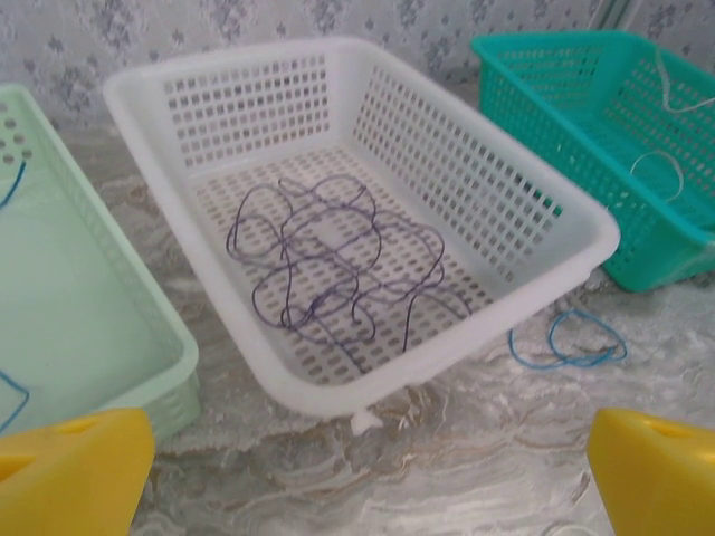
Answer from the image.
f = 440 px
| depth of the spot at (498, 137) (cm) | 35.6 |
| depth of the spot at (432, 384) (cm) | 32.2 |
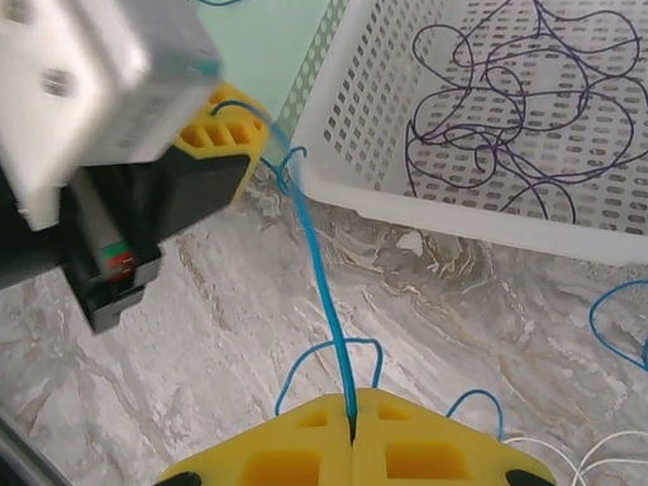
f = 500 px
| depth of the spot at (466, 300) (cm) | 34.5 |
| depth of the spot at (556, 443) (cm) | 29.2 |
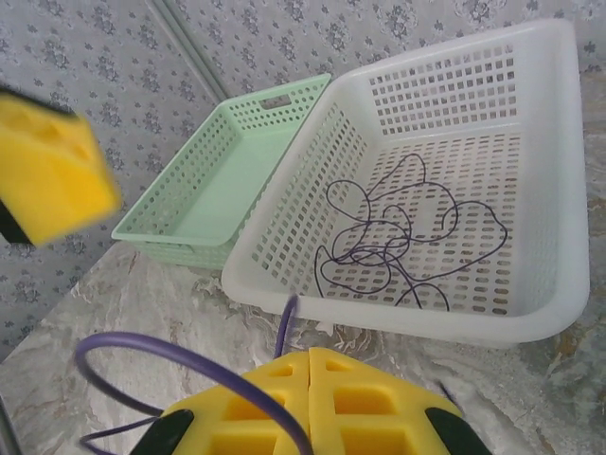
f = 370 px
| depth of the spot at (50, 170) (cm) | 13.2 |
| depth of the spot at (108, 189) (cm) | 13.7 |
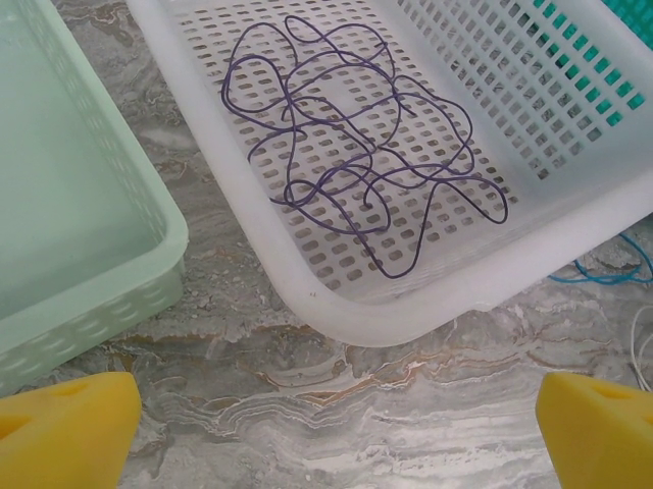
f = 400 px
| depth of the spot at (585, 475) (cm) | 7.8 |
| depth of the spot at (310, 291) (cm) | 12.9 |
